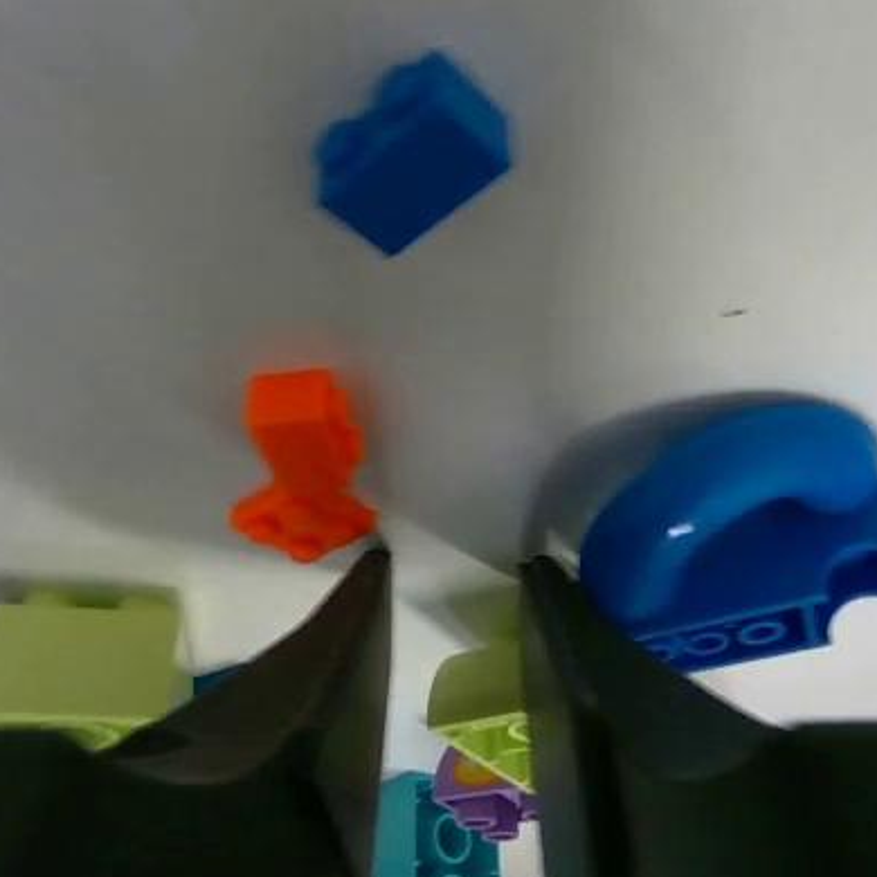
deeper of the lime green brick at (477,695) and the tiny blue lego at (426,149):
lime green brick
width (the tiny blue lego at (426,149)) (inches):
0.5
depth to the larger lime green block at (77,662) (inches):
5.7
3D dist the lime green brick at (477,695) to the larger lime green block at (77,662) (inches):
2.6
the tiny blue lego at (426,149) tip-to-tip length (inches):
0.7
